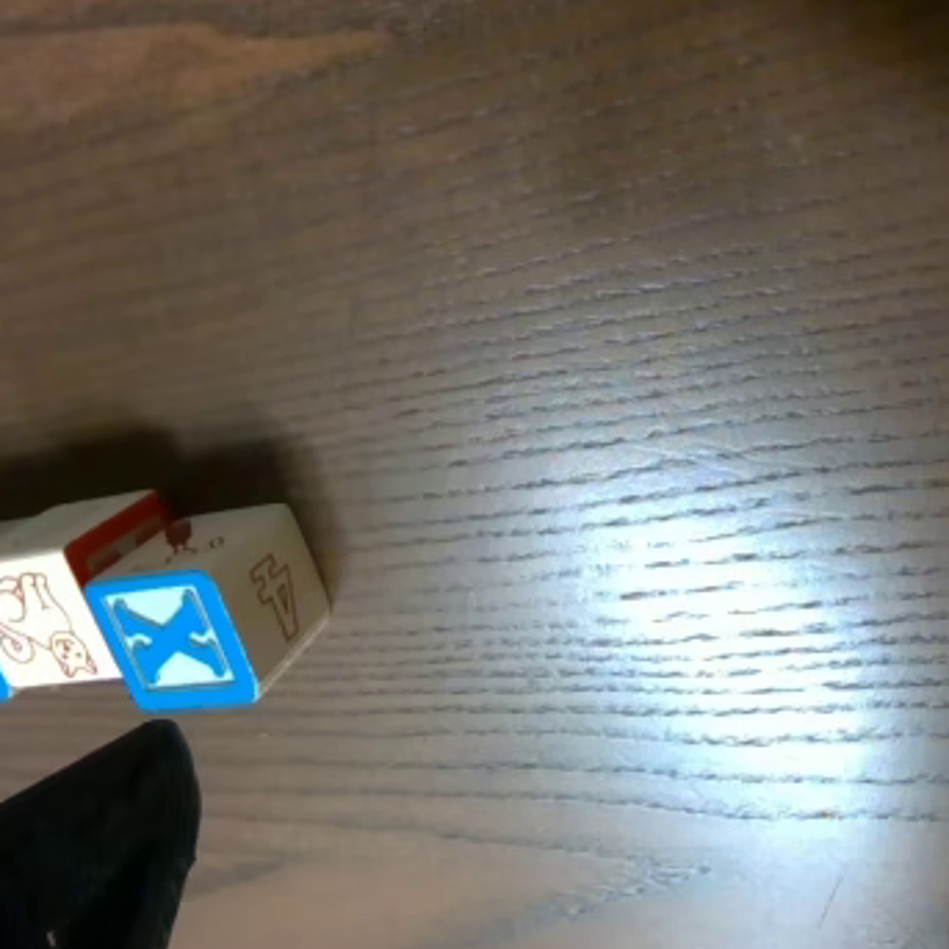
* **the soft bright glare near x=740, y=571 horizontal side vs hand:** right
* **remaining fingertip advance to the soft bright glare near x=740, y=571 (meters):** 0.077
